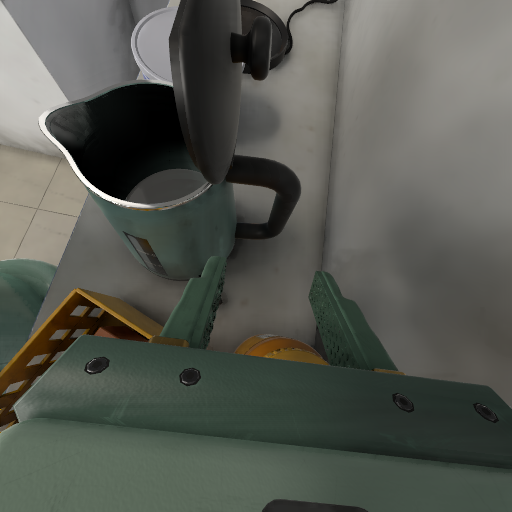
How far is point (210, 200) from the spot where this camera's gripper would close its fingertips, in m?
0.090

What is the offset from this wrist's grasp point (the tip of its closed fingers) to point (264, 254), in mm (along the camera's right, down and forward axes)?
(5, -16, 231)

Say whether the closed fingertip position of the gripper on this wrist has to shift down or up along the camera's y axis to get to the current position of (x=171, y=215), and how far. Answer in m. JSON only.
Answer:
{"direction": "up", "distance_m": 0.045}

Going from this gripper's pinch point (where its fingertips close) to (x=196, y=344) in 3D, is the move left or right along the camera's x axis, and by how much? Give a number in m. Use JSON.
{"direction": "left", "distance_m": 0.028}

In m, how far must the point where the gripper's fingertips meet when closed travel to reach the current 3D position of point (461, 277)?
0.122

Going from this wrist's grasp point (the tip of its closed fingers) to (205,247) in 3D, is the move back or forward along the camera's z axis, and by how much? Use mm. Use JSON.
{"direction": "forward", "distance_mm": 113}

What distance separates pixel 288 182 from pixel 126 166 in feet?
0.644

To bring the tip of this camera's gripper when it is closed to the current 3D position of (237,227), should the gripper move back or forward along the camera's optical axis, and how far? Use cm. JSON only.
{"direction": "forward", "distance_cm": 18.4}

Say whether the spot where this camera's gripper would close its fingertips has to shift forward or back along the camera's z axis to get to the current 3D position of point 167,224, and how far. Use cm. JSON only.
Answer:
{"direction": "forward", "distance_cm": 4.4}

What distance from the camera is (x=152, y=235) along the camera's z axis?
211 mm

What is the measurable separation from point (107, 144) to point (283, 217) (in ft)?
0.619

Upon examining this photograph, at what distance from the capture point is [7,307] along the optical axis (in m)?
0.517

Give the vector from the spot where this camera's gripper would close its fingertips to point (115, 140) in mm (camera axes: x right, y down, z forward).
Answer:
(-147, -128, 88)

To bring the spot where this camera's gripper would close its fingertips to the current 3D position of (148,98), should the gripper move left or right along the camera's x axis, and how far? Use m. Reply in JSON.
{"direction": "left", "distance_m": 0.105}

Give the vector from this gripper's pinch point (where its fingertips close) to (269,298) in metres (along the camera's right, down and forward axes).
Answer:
(0.012, 0.050, 0.213)

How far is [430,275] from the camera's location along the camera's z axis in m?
0.177

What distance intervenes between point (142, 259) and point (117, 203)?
12.5cm

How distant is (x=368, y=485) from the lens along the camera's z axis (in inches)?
1.60

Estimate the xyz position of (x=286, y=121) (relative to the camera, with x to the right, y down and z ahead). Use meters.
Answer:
(0.058, -0.256, 0.461)

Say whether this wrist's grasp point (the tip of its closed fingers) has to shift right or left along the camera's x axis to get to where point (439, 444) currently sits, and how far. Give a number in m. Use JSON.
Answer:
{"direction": "right", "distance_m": 0.030}
